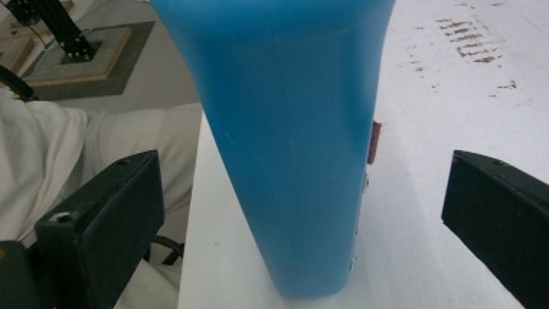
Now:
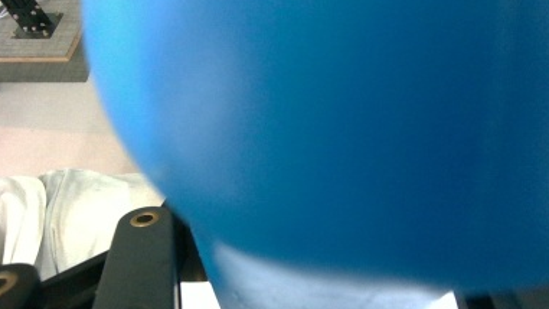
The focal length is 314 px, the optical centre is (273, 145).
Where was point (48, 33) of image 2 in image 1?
[89, 57]
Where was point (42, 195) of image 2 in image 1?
[83, 116]
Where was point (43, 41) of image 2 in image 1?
[85, 63]
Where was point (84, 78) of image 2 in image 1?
[120, 91]
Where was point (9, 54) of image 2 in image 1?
[56, 77]
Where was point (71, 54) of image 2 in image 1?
[109, 71]
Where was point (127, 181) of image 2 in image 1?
[162, 109]
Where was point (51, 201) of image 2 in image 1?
[91, 121]
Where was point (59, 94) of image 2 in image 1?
[98, 106]
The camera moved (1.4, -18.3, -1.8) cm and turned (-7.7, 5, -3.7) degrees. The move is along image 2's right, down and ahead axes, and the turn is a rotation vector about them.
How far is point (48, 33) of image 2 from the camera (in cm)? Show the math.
Match in image 1: (89, 57)
Lens distortion: small
Without the rotation = (89, 57) rotated by (7.7, -5, 3.7) degrees = (47, -12)
Shift in y = -12 - 33 = -45 px
Pixels from centre = -12 - 145 = -157 px
Depth = (focal length · move down - pixels from centre · move ahead) / shift = (314 · (-18.3) - (-157) · (-1.8)) / (-45) = (-5746.2 - 282.6) / (-45) = -6028.8 / (-45) = 134.0 cm
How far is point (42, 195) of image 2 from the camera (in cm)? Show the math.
Match in image 1: (83, 116)
Lens distortion: small
Without the rotation = (83, 116) rotated by (7.7, -5, 3.7) degrees = (42, 55)
Shift in y = 55 - 195 = -140 px
Pixels from centre = 55 - 145 = -90 px
Depth = (focal length · move down - pixels from centre · move ahead) / shift = (314 · (-18.3) - (-90) · (-1.8)) / (-140) = (-5746.2 - 162) / (-140) = -5908.2 / (-140) = 42.2 cm
